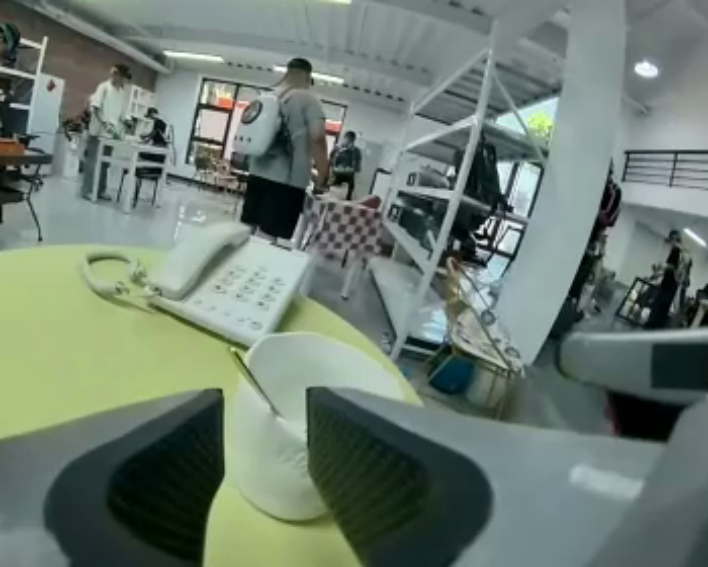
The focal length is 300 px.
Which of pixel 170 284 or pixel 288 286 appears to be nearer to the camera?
pixel 170 284

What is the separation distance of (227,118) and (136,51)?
1761 mm

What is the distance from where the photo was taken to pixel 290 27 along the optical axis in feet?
8.988

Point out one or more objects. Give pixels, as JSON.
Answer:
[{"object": "spoon handle", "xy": [251, 379]}, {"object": "cup", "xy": [284, 416]}]

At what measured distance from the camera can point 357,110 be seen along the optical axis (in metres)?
3.820

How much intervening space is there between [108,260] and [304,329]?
29.4 cm

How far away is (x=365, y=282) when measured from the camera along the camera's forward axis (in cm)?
289.9

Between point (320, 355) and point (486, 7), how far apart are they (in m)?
3.039

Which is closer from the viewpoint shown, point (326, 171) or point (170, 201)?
point (326, 171)

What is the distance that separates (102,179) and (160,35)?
7.790 ft

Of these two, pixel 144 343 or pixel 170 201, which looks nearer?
pixel 144 343

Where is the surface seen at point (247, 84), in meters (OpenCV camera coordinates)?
(-1.288, -2.660, 3.346)

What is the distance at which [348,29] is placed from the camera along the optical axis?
2683mm

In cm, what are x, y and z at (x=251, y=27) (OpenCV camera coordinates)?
(-105.6, -311.8, 278.4)

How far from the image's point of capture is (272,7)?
7.621ft

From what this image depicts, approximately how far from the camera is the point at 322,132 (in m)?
1.684

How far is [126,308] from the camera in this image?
0.897 ft

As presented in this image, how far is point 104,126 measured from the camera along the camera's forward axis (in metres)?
2.078
